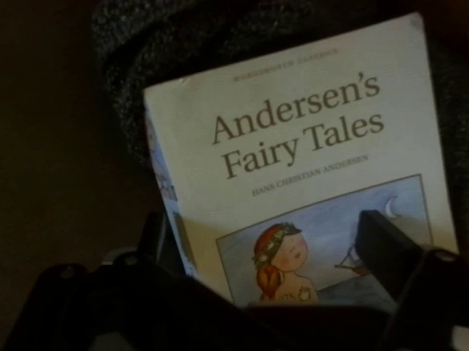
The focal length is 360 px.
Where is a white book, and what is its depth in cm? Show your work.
Position in the image: (302, 122)
Edges: (170, 223), (441, 147)
Apparent size = √((441 − 170)² + (223 − 147)²) = 281 px
Real size ≈ 13.4 cm
Depth = focal length × real size / apparent size = 360 × 13.4 / 281 = 17.2 cm
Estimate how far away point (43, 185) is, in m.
0.159
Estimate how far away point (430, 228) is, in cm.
17.8
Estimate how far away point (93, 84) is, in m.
0.173
